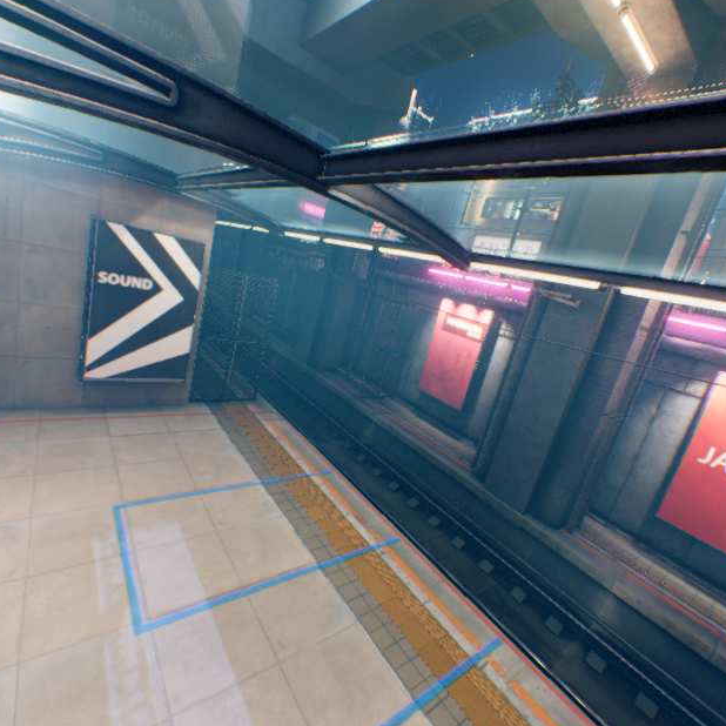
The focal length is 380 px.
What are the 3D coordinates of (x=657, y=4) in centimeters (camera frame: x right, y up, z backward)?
(592, 722, -751)

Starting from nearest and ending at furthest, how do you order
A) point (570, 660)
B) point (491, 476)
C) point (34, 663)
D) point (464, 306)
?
1. point (34, 663)
2. point (570, 660)
3. point (491, 476)
4. point (464, 306)

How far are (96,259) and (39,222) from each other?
1563 mm

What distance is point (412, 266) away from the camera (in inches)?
782

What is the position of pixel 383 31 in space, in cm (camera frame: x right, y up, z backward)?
(71, 1136, -1279)

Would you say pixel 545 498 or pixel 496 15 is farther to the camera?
pixel 496 15

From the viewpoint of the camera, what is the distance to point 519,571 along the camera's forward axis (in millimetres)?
11256

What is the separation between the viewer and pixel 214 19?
33.4 ft

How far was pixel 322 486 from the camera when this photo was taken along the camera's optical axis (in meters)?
10.5

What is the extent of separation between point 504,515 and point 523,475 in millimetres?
1533

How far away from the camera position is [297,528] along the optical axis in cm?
865

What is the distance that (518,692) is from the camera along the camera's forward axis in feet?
20.4

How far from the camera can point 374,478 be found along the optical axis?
46.0ft

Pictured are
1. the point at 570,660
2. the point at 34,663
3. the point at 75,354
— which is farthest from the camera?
the point at 75,354

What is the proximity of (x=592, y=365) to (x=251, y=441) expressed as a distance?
10.4 m

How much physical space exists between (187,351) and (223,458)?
3667 millimetres

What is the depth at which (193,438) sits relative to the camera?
36.7 feet

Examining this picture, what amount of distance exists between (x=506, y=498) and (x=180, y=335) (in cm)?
1149

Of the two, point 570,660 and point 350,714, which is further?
point 570,660

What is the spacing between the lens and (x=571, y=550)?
10522 millimetres

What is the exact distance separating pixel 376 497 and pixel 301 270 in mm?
19808

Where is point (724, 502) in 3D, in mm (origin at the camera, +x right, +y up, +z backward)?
(9323, -3589, -9713)

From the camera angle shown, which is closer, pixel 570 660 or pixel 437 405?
pixel 570 660
